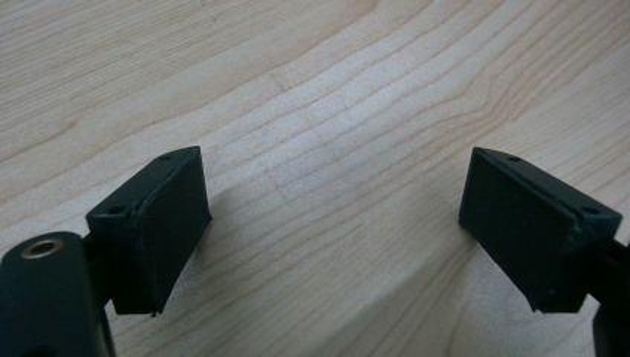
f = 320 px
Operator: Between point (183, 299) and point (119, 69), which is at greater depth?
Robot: Point (119, 69) is farther.
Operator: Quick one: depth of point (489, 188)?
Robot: I'd estimate 83 millimetres.
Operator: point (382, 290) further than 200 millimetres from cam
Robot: Nope.
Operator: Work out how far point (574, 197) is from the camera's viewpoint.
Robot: That's 65 millimetres.
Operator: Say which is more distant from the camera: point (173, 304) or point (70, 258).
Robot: The more distant is point (173, 304).
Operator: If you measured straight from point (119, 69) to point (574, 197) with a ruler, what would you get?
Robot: About 153 millimetres.
